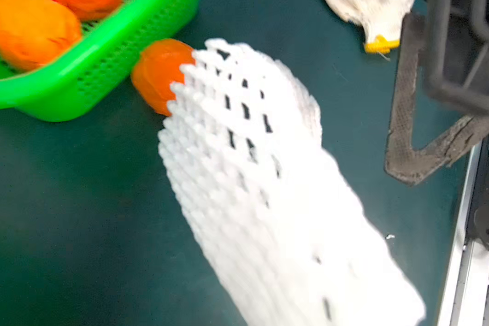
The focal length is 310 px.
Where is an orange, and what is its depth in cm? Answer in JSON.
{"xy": [167, 54], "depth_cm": 24.9}
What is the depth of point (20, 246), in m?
0.239
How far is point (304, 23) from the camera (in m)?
0.350
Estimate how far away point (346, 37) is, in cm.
35.4
